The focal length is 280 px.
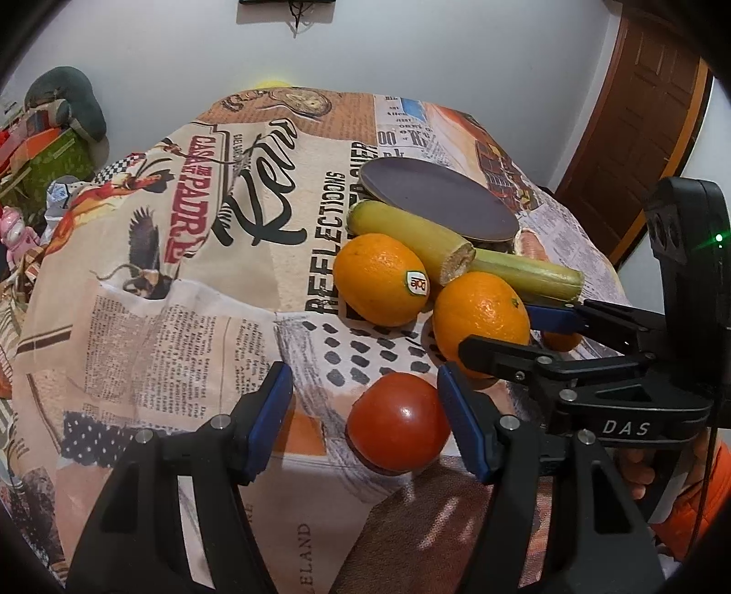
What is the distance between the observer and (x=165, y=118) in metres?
0.846

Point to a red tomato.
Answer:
[398, 421]

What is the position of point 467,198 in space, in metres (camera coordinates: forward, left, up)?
(0.328, -0.128, 0.123)

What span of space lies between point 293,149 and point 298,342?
0.931 ft

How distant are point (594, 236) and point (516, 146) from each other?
87.4cm

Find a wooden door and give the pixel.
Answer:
(640, 114)

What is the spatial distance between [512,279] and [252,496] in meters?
0.219

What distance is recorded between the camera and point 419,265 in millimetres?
160

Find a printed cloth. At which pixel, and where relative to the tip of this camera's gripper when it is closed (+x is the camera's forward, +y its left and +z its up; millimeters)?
[183,274], offset (30, 123, 48)

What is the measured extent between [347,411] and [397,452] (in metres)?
0.045

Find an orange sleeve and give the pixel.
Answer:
(695,503)

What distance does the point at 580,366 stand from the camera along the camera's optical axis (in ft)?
0.287

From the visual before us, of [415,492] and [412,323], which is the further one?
[412,323]

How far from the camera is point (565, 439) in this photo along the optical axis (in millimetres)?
59

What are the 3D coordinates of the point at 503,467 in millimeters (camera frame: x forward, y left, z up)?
(54, -34, -43)

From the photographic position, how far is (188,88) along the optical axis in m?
0.790

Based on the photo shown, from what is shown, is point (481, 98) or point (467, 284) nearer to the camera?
point (467, 284)

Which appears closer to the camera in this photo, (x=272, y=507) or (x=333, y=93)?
(x=272, y=507)

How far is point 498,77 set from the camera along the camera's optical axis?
42.85 inches

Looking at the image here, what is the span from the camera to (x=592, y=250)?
333 mm

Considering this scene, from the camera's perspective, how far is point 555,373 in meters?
0.090
